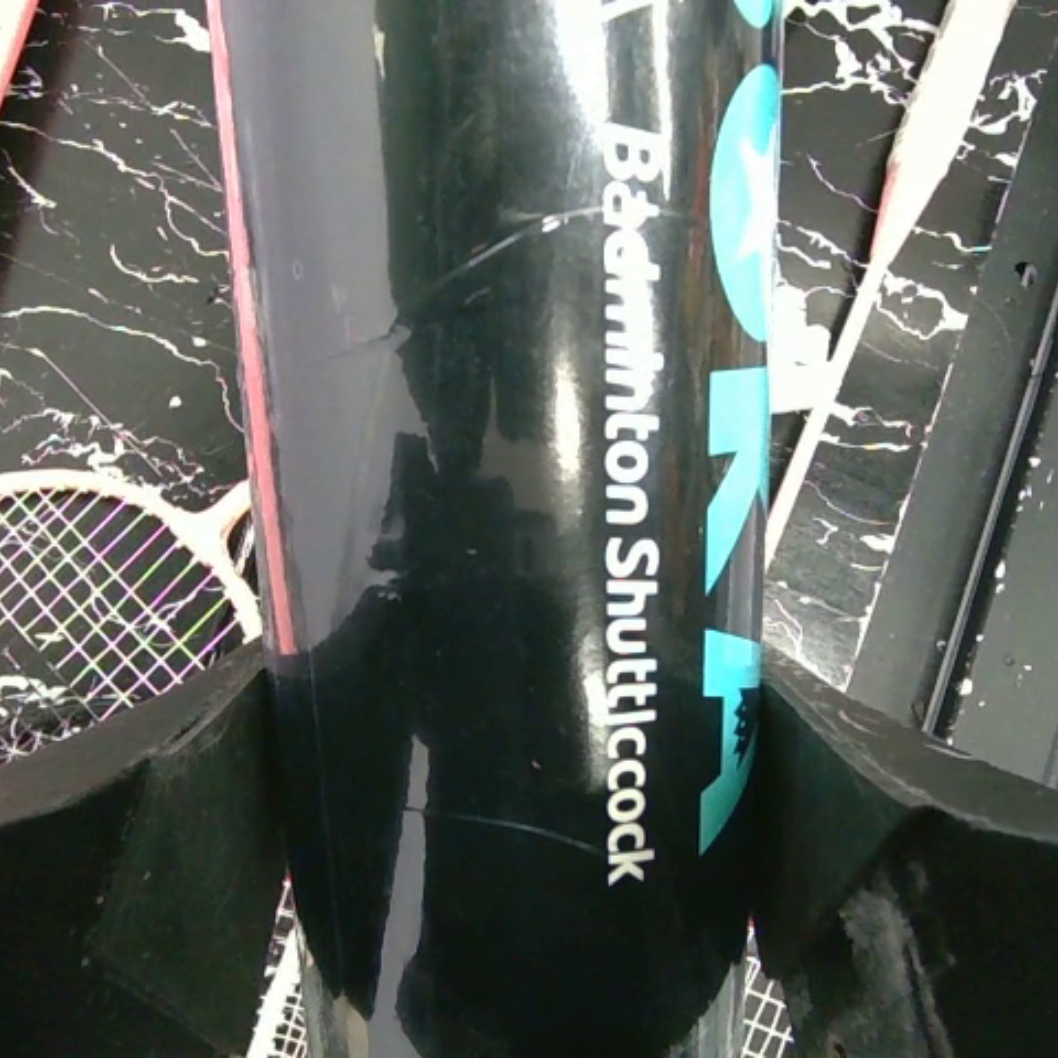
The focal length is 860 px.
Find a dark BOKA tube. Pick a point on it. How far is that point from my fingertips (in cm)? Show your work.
Where the fingertips would meet: pixel (514, 648), depth ≈ 14.9 cm
Dark BOKA tube: pixel (501, 208), depth ≈ 7.7 cm
Ahead = object depth - fingertip depth = 7.7 - 14.9 = -7.2 cm
Right of the fingertips ≈ 0.0 cm
Down from the fingertips ≈ -4.9 cm
Distance = √(ahead² + right² + down²) = √((-7.2)² + 0.0² + (-4.9)²) = 8.7 cm
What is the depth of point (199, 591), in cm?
32.0
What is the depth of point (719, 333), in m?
0.087
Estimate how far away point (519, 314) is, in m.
0.079
